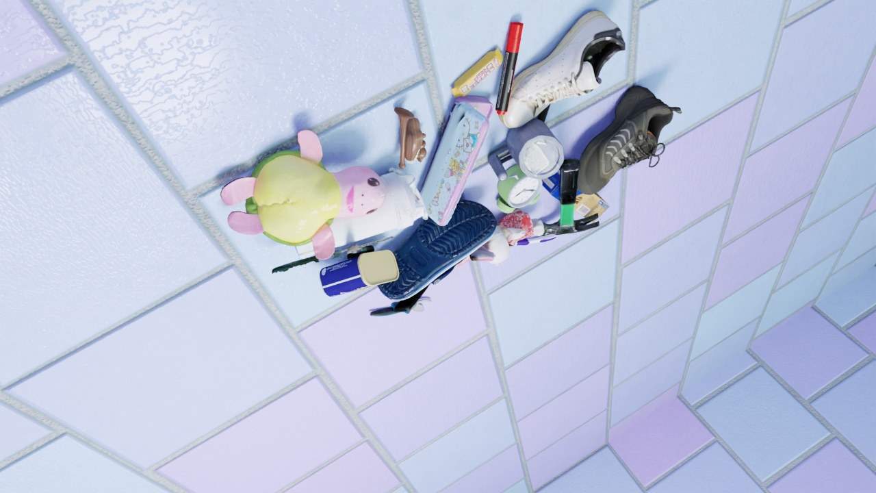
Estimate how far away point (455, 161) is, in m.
1.01
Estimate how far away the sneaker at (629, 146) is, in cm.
121.1
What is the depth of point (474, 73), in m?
0.98
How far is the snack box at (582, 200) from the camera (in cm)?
131.5
